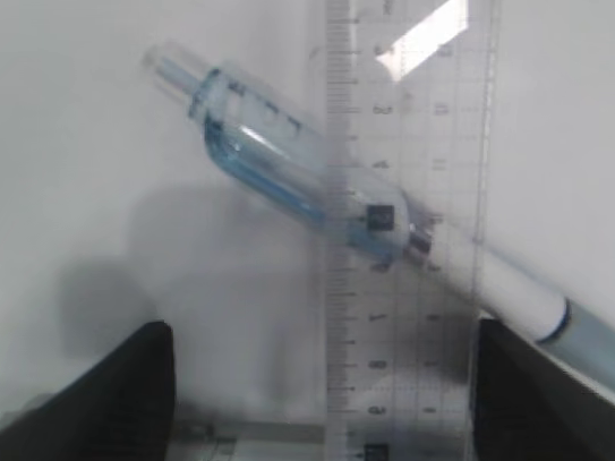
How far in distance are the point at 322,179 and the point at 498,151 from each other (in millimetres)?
35

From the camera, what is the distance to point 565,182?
0.111m

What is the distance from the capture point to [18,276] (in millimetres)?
116

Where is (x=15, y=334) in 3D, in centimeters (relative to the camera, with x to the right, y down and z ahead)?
(-6.2, 2.2, 12.0)

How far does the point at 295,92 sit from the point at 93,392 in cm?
6.3

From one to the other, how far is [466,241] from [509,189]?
0.018 m

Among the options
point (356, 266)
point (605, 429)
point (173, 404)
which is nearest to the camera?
point (605, 429)

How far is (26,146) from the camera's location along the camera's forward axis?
0.109 m

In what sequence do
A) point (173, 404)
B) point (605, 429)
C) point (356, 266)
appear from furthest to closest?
1. point (173, 404)
2. point (356, 266)
3. point (605, 429)

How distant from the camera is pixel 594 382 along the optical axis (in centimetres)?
11.7

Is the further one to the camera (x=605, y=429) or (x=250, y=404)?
(x=250, y=404)

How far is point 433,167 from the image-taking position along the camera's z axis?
0.096 m

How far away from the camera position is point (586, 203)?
11.2 centimetres

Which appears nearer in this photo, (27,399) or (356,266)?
(356,266)

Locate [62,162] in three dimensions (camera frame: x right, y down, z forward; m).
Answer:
(-0.048, -0.013, 0.110)

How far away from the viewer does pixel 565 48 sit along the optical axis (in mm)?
104

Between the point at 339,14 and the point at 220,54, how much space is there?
0.026 meters

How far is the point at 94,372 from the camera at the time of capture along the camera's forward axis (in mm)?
96

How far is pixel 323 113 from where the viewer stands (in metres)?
0.107

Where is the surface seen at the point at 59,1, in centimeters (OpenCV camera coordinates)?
(-4.5, -4.2, 10.2)

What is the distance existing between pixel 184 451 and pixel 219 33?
86 mm

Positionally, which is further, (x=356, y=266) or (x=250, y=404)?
(x=250, y=404)

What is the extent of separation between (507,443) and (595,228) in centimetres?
4.7
